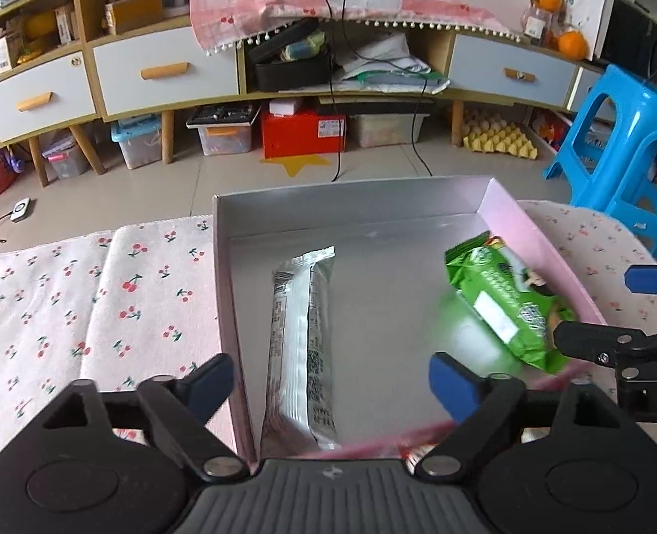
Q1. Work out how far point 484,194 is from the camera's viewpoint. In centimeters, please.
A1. 26.9 centimeters

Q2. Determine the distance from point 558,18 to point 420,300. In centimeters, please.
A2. 98.1 centimeters

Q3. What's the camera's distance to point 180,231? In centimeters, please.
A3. 24.7 centimeters

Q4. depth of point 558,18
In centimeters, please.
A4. 66.7 centimeters

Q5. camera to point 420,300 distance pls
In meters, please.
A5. 0.221 meters

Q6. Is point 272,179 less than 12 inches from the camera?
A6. No

